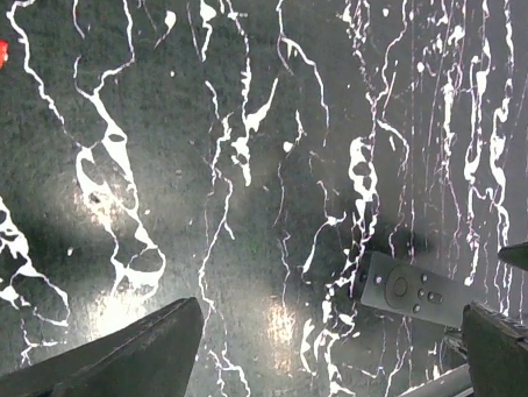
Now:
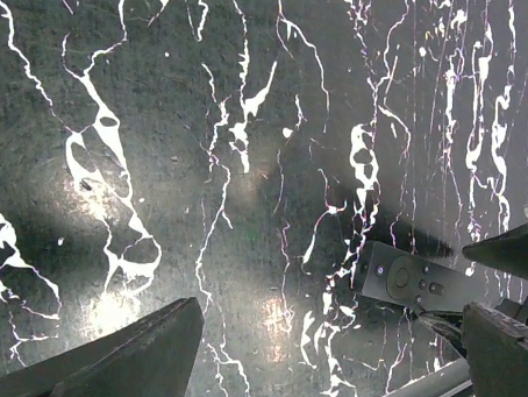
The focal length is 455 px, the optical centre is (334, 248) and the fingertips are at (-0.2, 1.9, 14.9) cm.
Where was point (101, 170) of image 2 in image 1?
[109, 184]
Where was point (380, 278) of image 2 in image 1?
[379, 287]
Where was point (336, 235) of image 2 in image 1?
[336, 245]
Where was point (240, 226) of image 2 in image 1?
[241, 236]
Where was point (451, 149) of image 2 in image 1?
[450, 161]
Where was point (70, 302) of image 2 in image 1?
[78, 309]
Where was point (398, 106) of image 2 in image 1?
[396, 120]
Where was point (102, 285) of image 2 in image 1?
[109, 294]
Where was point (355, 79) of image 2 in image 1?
[354, 95]
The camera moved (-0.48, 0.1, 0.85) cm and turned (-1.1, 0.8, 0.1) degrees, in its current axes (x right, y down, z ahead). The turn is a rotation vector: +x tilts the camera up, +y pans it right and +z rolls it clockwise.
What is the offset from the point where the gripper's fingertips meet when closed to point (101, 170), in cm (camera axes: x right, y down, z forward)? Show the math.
Same point in image 1: (109, 184)
Lens distortion: small
Without the rotation = (109, 184) rotated by (1.1, -0.8, -0.1) degrees = (100, 175)
Disparity in y = 175 - 170 = 5 px, too small to triangulate
Depth by eye ≈ 20.4 cm
Right of the camera = (x - centre x) * depth / focal length = (101 - 334) * 20.4 / 455 = -10.4 cm
Down from the camera = (y - centre y) * depth / focal length = (170 - 248) * 20.4 / 455 = -3.5 cm
Offset = (right, down, depth) - fingertips = (-10.4, -3.5, 20.4) - (-0.2, 1.9, 14.9) = (-10.2, -5.4, 5.5) cm
Would closing now pinch that exact spot? no
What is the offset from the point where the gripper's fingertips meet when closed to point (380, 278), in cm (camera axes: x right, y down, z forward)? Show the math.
Same point in image 1: (379, 287)
Lens distortion: small
Without the rotation = (379, 287) rotated by (1.1, -0.8, -0.1) degrees = (373, 278)
Disparity in x = 373 - 380 = -7 px, too small to triangulate
Depth by eye ≈ 31.8 cm
Right of the camera = (x - centre x) * depth / focal length = (380 - 334) * 31.8 / 455 = 3.2 cm
Down from the camera = (y - centre y) * depth / focal length = (278 - 248) * 31.8 / 455 = 2.1 cm
Offset = (right, down, depth) - fingertips = (3.2, 2.1, 31.8) - (-0.2, 1.9, 14.9) = (3.4, 0.2, 16.9) cm
Would closing now pinch that exact spot? no
